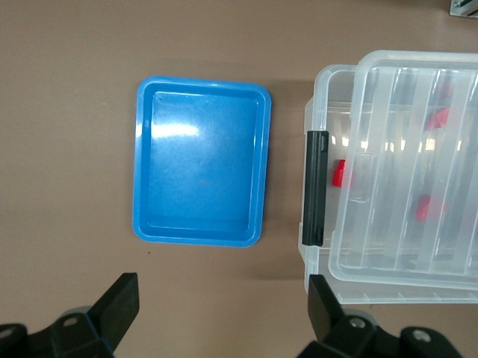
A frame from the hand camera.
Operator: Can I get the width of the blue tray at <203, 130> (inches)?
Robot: 10.4 in.
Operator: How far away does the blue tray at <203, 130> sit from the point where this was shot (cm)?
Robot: 59.9 cm.
